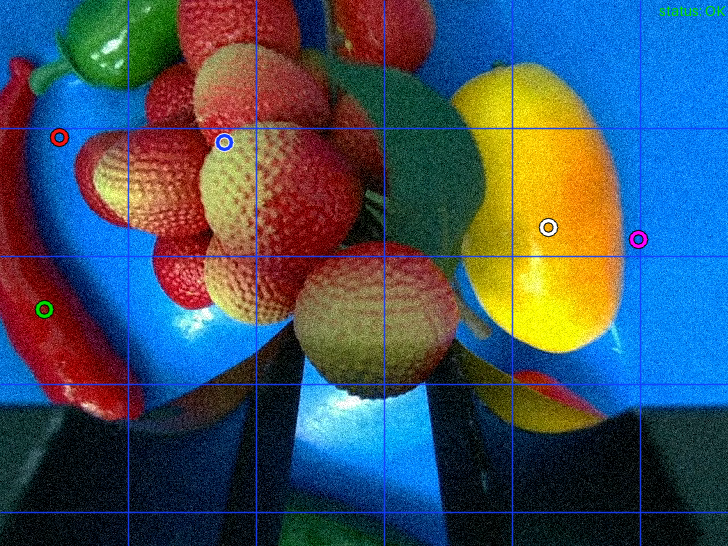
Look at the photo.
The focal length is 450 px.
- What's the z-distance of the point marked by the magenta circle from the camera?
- 20.5 centimetres
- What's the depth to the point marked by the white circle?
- 14.8 centimetres
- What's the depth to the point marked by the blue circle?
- 10.8 centimetres
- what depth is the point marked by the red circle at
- 18.8 centimetres
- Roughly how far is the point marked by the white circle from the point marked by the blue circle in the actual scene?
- 10.5 centimetres
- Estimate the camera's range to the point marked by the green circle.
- 18.7 centimetres
